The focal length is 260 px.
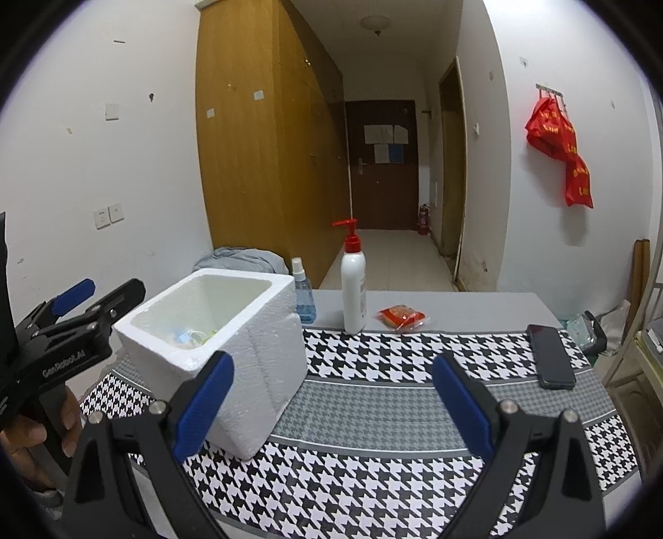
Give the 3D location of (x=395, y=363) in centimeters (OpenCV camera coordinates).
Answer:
(10.0, 12.9, 37.9)

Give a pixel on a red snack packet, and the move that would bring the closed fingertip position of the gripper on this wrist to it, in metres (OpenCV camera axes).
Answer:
(401,316), offset (0.127, 0.027, 0.326)

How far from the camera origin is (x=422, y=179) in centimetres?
343.1

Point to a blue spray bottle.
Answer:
(301, 297)

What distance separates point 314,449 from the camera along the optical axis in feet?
0.835

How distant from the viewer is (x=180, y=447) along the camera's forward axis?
57 mm

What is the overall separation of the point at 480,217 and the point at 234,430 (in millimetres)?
1823

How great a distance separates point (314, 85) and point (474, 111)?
1398 millimetres

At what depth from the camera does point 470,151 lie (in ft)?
5.034

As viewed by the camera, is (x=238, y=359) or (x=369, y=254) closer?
(x=238, y=359)

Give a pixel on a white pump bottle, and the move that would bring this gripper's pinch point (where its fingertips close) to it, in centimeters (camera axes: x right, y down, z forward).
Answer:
(353, 290), offset (3.5, -2.2, 29.0)

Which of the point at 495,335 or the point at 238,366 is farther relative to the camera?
the point at 495,335

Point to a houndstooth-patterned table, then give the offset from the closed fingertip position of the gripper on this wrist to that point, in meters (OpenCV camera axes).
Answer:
(373, 464), offset (0.046, 0.169, 0.100)

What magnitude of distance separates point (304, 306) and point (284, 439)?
26.5 cm

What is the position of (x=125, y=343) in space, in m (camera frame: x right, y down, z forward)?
(-0.233, 0.070, 0.210)

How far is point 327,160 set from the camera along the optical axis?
2.399 m

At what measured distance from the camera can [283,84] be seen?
1.216 metres

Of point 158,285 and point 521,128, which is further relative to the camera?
point 158,285

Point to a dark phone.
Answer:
(550, 355)

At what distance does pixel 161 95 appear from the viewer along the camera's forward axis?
36.07 inches

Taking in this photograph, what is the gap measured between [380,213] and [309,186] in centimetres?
216.3

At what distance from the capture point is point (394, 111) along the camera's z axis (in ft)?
10.014
